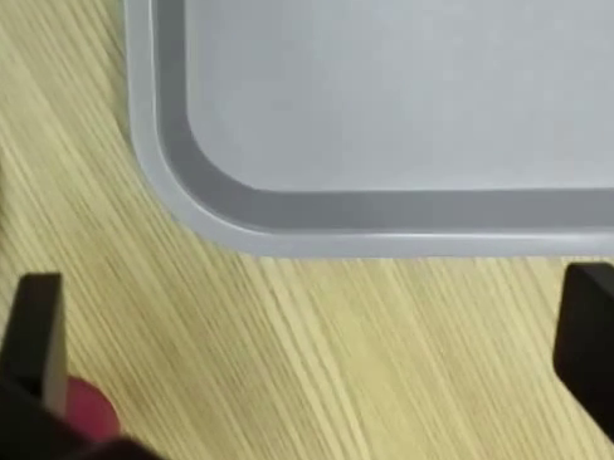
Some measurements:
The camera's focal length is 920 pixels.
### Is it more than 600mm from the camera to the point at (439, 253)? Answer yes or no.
no

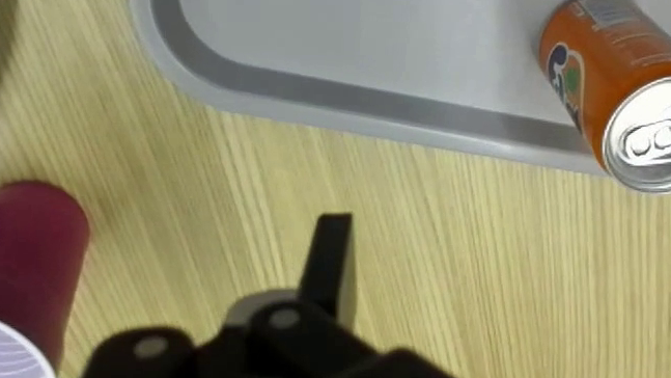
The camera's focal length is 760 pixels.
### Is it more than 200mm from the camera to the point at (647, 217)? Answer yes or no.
yes

